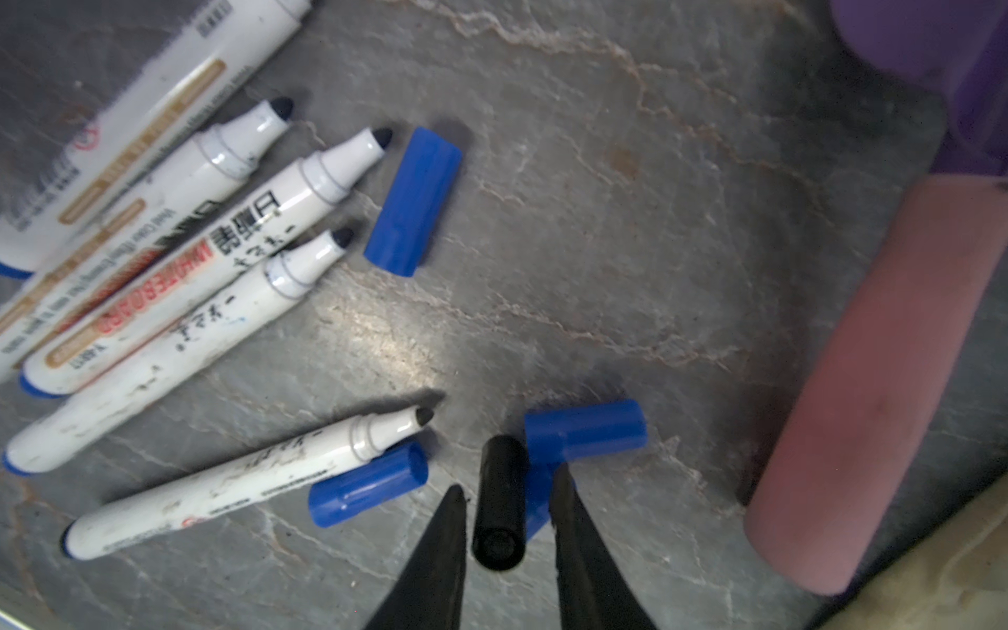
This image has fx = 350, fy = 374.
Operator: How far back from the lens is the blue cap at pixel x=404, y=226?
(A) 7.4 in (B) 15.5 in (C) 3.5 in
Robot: C
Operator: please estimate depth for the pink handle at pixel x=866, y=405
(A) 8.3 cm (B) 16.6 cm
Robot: A
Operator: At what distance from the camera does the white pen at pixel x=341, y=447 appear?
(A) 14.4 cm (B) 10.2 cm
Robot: B
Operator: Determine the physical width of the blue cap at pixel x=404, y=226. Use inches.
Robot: 0.5 in
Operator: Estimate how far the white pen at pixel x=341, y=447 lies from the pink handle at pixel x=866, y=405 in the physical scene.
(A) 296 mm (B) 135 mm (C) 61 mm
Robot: B
